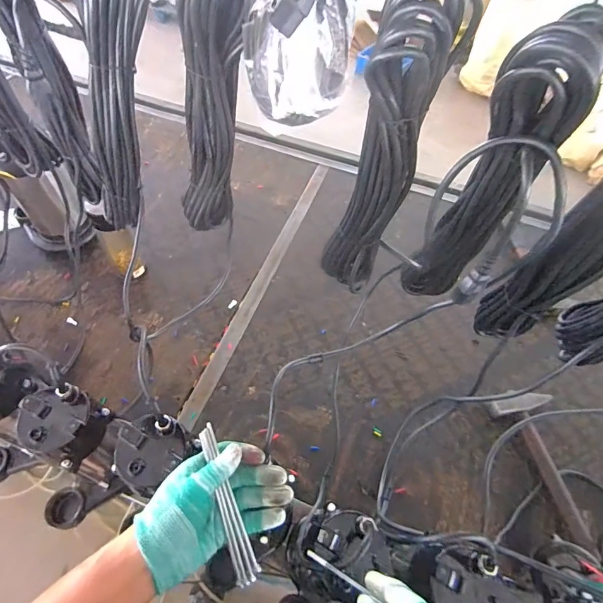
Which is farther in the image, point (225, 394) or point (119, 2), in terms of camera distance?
point (225, 394)

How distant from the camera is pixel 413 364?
2.677 ft

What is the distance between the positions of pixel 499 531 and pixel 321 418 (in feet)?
1.107

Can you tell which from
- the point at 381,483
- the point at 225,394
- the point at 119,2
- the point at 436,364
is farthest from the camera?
the point at 436,364

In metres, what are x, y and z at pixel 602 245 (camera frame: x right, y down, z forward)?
(0.274, -0.051, 0.358)

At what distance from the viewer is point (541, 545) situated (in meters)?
0.622

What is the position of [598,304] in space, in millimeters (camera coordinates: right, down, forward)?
(351, 3, 465)

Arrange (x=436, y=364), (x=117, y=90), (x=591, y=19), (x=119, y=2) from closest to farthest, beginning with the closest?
(x=591, y=19), (x=119, y=2), (x=117, y=90), (x=436, y=364)

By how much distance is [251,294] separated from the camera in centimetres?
86.9

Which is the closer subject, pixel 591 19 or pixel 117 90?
pixel 591 19

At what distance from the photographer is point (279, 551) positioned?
1.938 ft

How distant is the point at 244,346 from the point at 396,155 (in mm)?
536

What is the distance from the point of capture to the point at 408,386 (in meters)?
0.785

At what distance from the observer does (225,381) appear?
0.749m

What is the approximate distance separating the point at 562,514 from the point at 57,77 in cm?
99.9

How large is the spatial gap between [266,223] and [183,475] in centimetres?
73.7

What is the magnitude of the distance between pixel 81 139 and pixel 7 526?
1.490 meters

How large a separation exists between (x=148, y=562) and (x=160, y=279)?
24.51 inches

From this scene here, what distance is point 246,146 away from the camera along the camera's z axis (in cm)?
116.3

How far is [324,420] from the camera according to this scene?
726mm

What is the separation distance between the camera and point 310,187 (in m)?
1.100

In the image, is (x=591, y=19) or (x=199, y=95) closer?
(x=591, y=19)

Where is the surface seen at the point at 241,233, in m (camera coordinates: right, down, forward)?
(-0.160, -0.180, 0.979)
